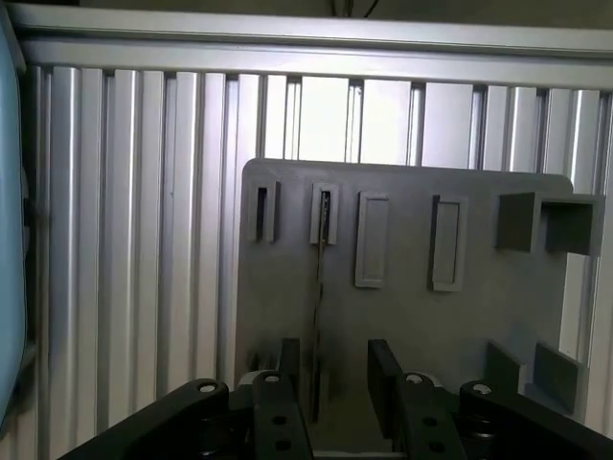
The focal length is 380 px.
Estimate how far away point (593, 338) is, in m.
0.246
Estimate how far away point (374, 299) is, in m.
0.238
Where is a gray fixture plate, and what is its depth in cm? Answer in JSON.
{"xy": [505, 301], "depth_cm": 23.8}
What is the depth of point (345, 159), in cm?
24.2
